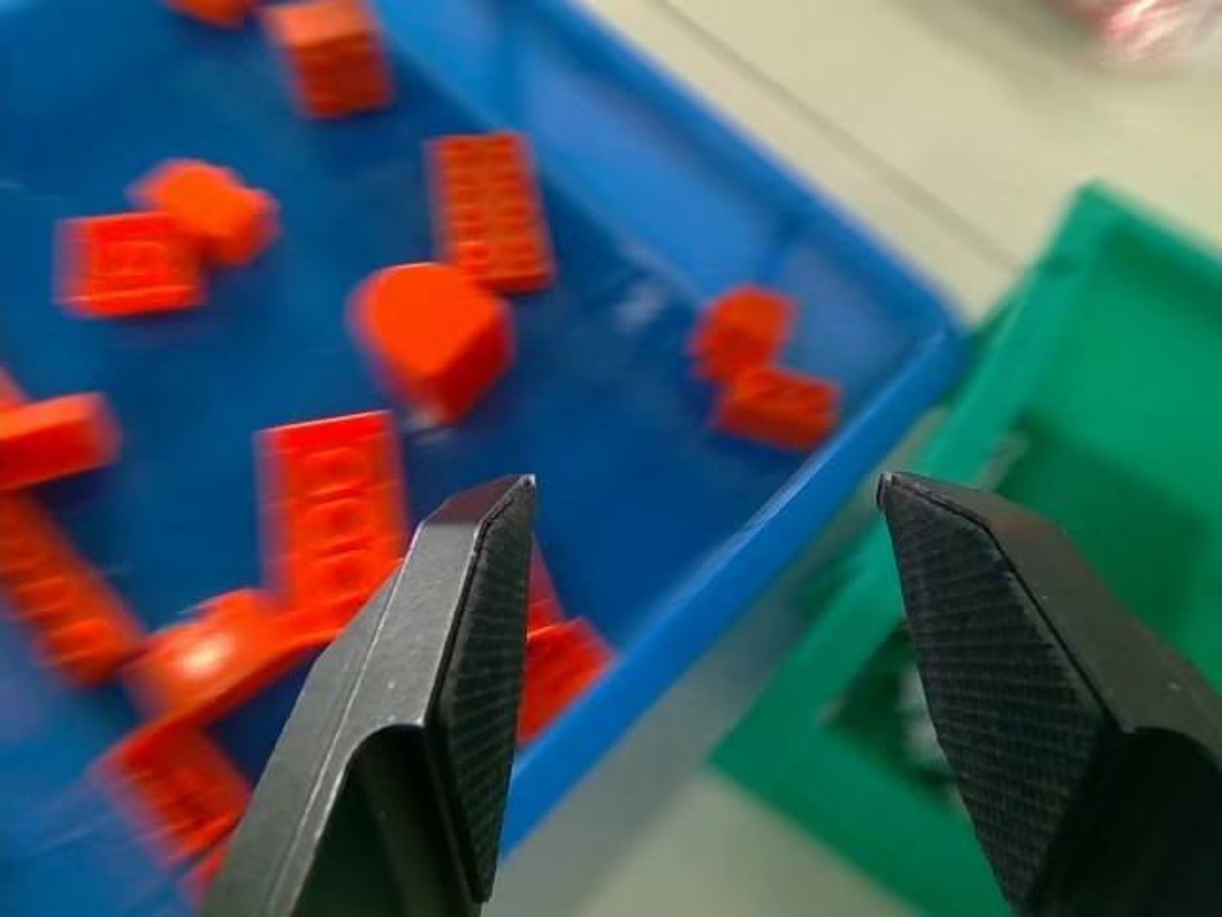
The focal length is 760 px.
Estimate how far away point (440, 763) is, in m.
0.06
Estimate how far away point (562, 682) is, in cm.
18.5
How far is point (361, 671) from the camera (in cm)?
6.3
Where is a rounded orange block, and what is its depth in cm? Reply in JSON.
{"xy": [434, 329], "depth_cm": 20.9}
